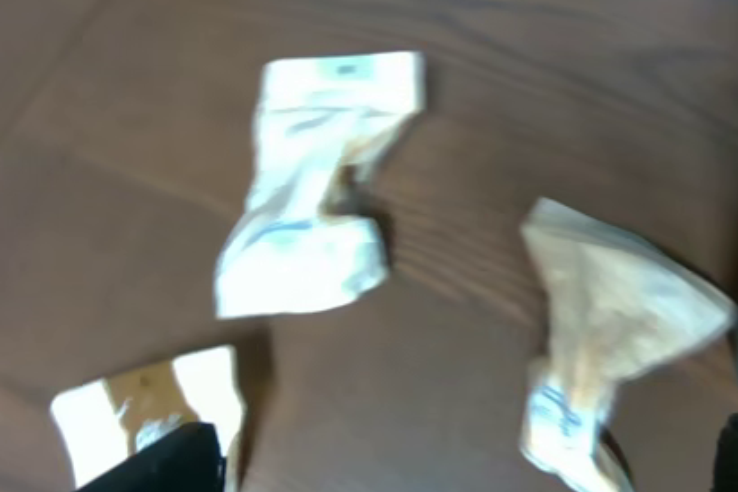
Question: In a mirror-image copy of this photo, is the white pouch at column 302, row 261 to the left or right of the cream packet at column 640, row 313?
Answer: right

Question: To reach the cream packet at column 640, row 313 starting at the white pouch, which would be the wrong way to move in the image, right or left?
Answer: left

